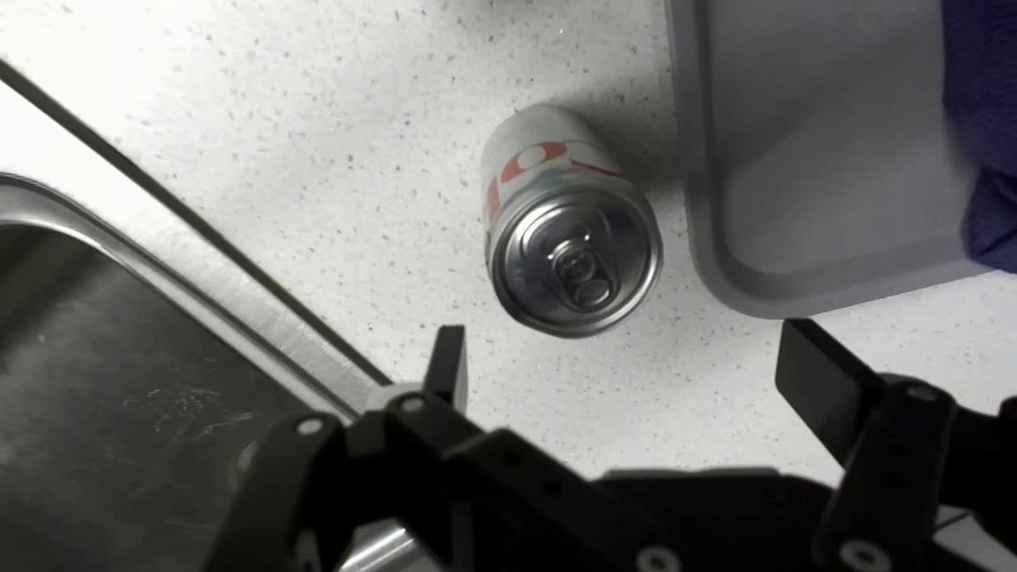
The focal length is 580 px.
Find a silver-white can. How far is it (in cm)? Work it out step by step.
Pixel: (569, 229)
Edges: (490, 278), (623, 173)
Span in pixels = sqrt((623 - 490)^2 + (278 - 173)^2) = 169 px
Real span: about 5.0 cm
Distance from the camera = focal length * real span / span in pixels = 580 * 5.0 / 169 = 17.2 cm
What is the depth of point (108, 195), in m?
0.27
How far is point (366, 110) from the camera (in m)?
0.26
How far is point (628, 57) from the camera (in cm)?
24.9
